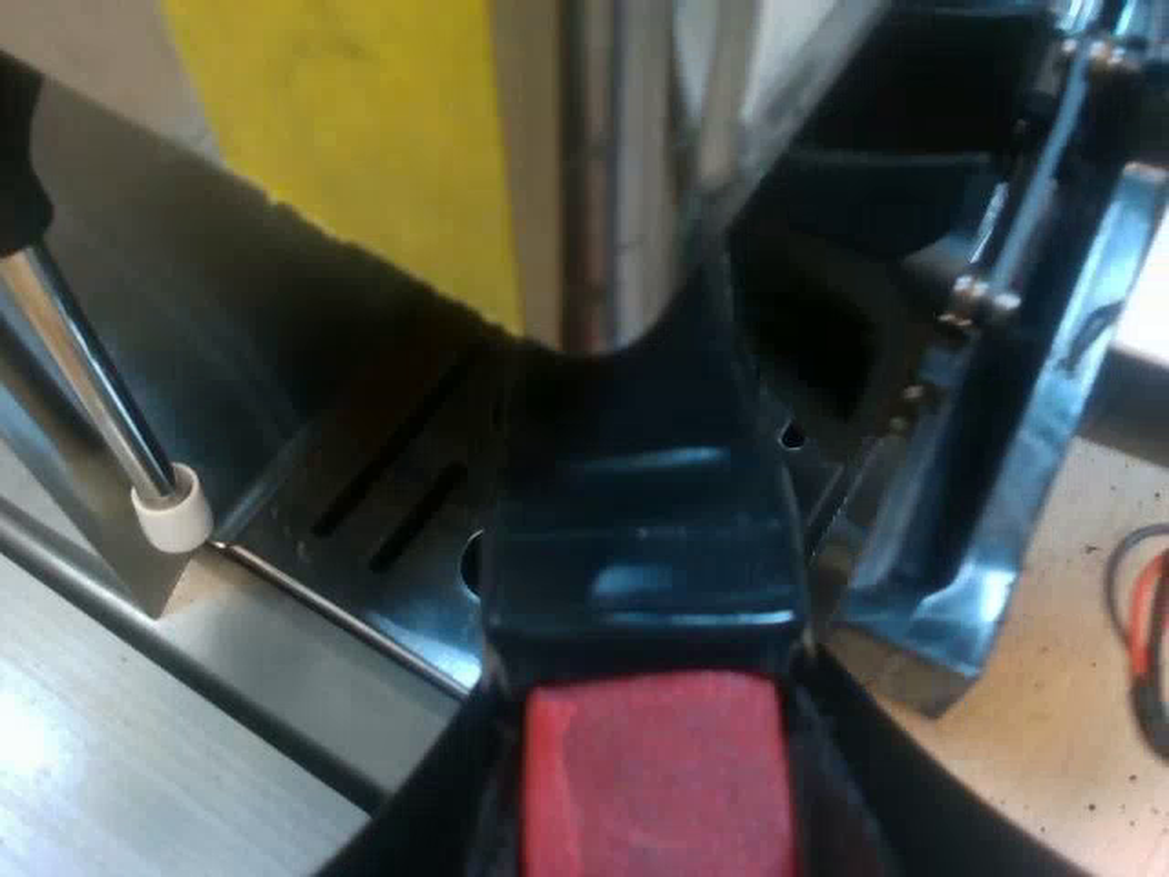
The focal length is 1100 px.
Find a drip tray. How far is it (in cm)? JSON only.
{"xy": [362, 525], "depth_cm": 25.0}
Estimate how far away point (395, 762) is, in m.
0.090
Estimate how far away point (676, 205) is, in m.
0.065
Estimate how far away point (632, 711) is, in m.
0.082
